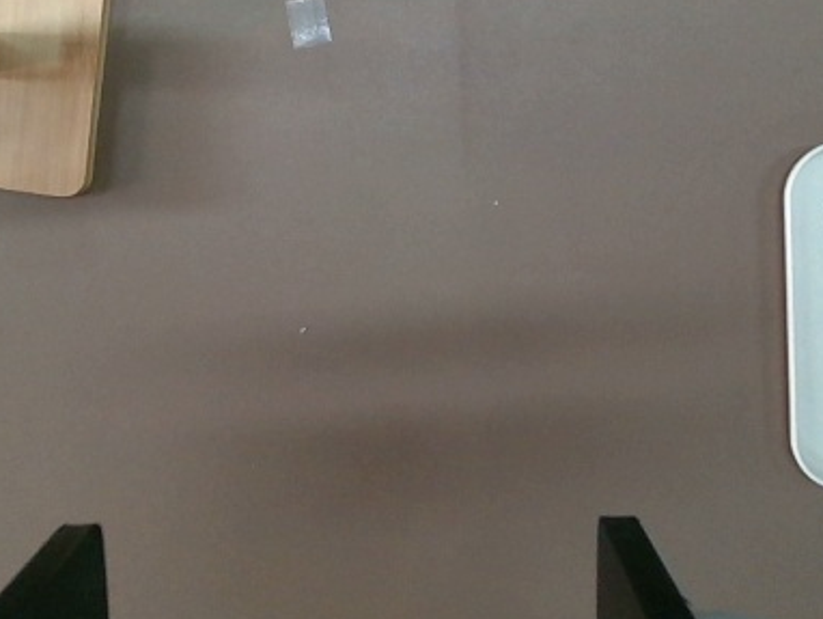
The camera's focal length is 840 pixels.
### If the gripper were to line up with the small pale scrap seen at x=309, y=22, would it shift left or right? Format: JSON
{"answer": "left"}

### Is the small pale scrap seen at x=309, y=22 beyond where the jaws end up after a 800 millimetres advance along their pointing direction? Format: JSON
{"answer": false}

